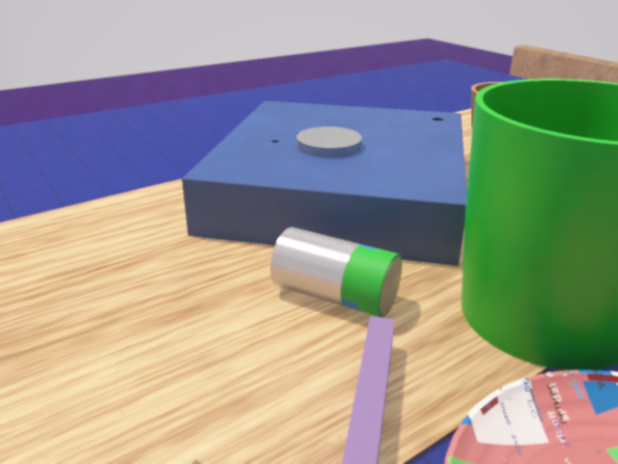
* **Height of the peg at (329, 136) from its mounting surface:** 0.7 centimetres
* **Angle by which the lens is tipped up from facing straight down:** 62 deg
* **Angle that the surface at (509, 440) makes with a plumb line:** 57 deg
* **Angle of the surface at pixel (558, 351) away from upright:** 5 deg
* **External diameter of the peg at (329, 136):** 4.5 centimetres
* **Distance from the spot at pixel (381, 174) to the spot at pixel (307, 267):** 9.6 centimetres
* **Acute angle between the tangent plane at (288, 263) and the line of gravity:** 24 deg
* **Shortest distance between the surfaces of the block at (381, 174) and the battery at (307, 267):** 2.3 centimetres
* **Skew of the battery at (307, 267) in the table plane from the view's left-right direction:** 28 deg
